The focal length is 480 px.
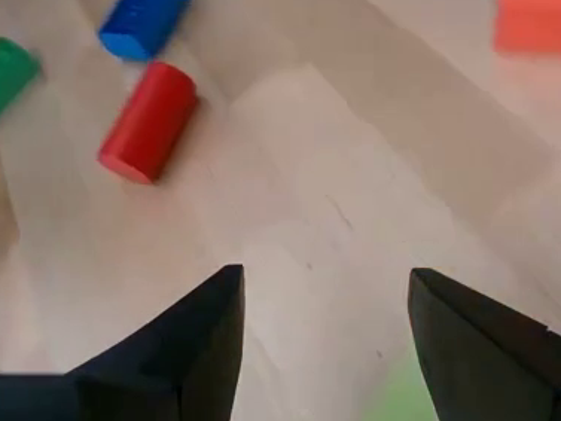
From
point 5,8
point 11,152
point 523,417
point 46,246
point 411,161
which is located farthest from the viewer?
point 5,8

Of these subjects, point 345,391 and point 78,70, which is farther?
point 78,70

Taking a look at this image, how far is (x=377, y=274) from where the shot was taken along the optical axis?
194 mm

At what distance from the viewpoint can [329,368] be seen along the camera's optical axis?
0.185m

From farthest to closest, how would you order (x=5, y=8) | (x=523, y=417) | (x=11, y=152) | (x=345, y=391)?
(x=5, y=8), (x=11, y=152), (x=345, y=391), (x=523, y=417)

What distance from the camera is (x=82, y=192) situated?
26.8cm

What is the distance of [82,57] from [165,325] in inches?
11.94

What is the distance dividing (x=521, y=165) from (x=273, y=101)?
122 mm

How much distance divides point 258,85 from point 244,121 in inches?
0.93

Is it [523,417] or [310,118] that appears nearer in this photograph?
[523,417]

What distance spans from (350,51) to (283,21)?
5.1 centimetres

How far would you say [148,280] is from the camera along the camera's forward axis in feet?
0.750

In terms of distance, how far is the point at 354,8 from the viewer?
262 millimetres

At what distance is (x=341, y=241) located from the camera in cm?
20.6

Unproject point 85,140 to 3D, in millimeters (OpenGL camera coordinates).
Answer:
(-118, 42, -287)

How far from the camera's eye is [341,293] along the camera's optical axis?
196 millimetres

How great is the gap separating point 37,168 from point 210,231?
13.5cm

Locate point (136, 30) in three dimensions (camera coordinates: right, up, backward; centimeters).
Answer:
(-8.5, 10.6, -28.0)

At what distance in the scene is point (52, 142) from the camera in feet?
0.973

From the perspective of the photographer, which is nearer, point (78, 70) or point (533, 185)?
point (533, 185)

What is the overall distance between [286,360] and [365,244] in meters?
0.057

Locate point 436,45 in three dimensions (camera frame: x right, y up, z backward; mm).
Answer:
(75, 80, -233)

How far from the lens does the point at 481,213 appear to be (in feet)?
0.627
